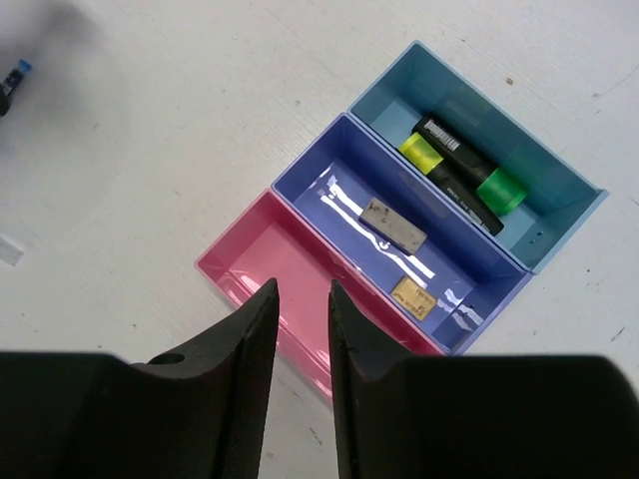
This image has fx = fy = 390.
depth check: point (319, 165) beyond point (204, 269)?
a: Yes
b: No
Answer: a: Yes
Which of point (145, 299) and point (541, 175) is the camera farther from?
a: point (541, 175)
b: point (145, 299)
Answer: b: point (145, 299)
Kindly provide the distance between point (541, 175) and point (319, 165).
a: 16.6 cm
b: 29.7 cm
Answer: a: 16.6 cm
Now find how far point (137, 37) is from point (204, 269).
a: 52.8 cm
b: 25.7 cm
Answer: b: 25.7 cm
Camera-to-point (137, 37) range?
a: 137.3 cm
b: 71.1 cm
c: 36.8 cm
Answer: c: 36.8 cm
In three-dimensional space, how far apart are point (260, 190) and point (145, 299)?
a: 27.6 cm
b: 55.7 cm
c: 112.2 cm
d: 13.7 cm
Answer: d: 13.7 cm
How far is point (260, 190) beyond point (162, 366) as seen from the camera?
a: 9.3 cm
b: 27.3 cm
c: 15.9 cm
Answer: b: 27.3 cm
